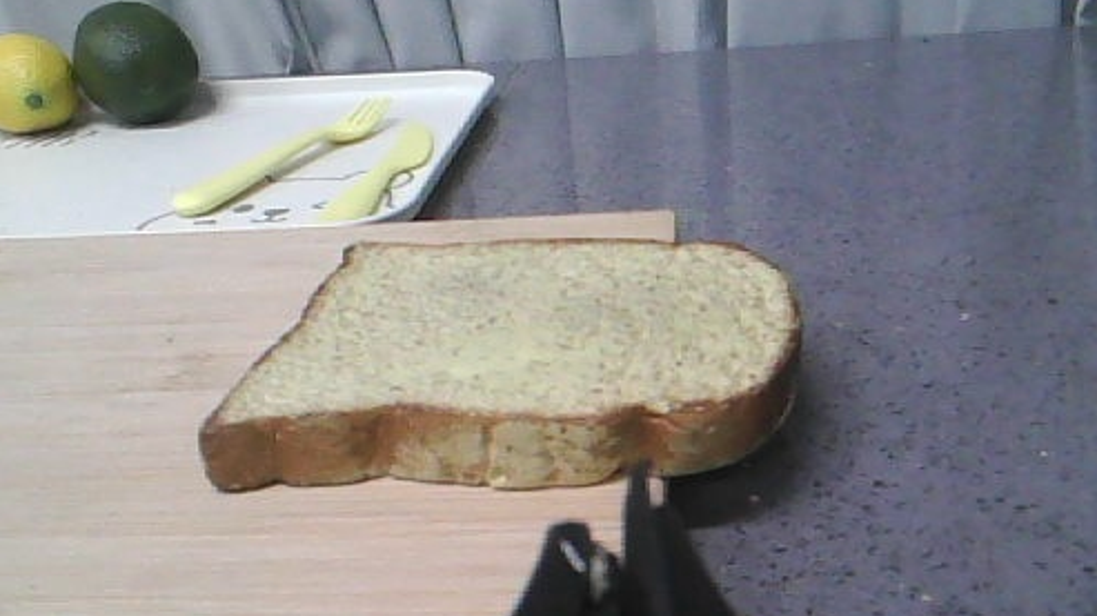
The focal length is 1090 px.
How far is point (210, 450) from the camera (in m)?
0.259
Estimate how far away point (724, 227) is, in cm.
44.5
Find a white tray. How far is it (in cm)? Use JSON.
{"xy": [114, 172], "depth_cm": 56.6}
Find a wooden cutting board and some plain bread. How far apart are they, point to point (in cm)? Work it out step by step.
Wooden cutting board: at (92, 505), depth ≈ 26.4 cm
Plain bread: at (524, 363), depth ≈ 27.4 cm
Gap in the image plane ≈ 10.8 cm
Depth gap = 27.4 - 26.4 = 1.0 cm
Distance = sqrt(gap in the image plane^2 + depth gap^2) = sqrt(10.8^2 + 1.0^2) = 10.8 cm
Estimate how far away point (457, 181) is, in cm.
52.6
